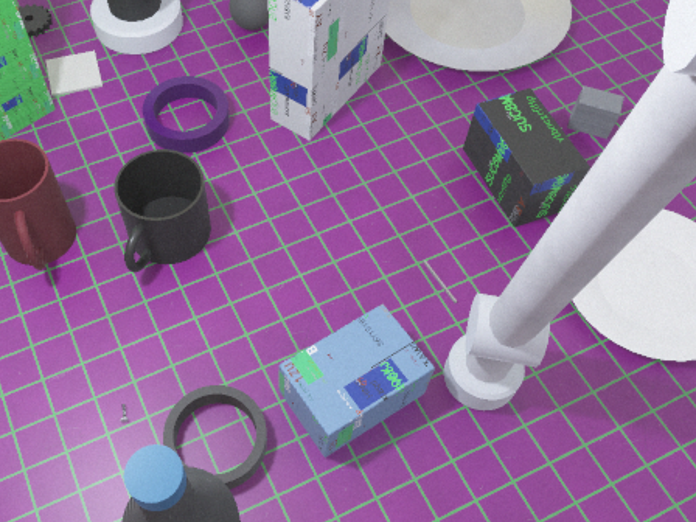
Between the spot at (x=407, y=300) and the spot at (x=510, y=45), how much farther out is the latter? Roughly 20.6 cm
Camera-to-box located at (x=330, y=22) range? Roughly 77.2 cm
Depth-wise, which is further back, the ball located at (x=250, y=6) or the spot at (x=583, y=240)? The ball located at (x=250, y=6)
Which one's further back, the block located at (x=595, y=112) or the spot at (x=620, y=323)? The block located at (x=595, y=112)
